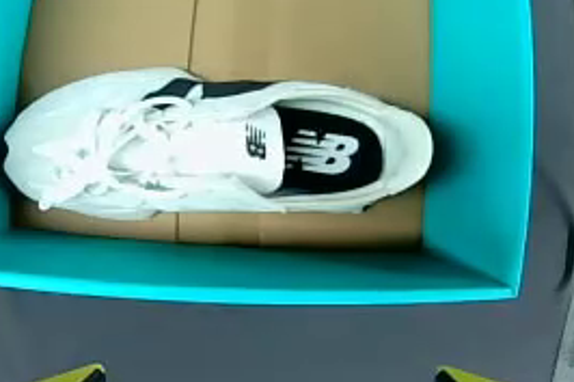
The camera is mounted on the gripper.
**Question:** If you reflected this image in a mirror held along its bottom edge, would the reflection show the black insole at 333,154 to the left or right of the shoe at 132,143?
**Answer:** right

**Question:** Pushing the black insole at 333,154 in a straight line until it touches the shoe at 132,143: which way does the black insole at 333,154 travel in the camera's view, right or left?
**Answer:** left

